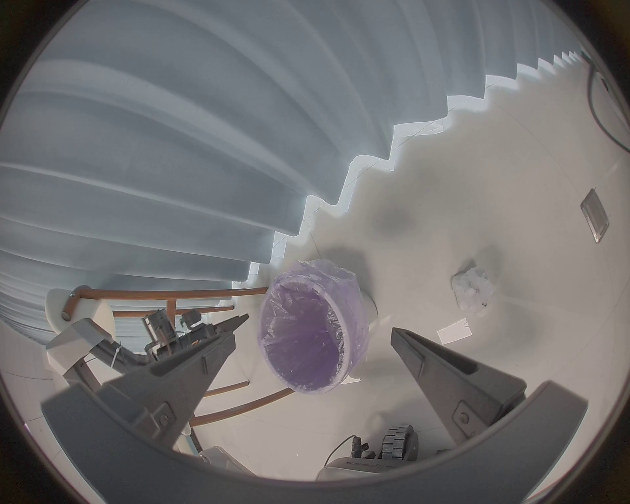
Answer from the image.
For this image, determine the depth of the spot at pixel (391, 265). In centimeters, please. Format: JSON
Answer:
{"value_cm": 43.7}
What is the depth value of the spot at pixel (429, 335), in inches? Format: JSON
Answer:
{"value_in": 13.7}
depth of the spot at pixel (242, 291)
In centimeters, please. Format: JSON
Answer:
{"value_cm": 63.2}
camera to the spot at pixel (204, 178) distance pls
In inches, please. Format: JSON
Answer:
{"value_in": 12.9}
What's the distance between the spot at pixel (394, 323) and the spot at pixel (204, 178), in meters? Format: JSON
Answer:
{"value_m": 0.595}
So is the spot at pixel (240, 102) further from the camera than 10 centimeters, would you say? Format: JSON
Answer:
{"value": true}
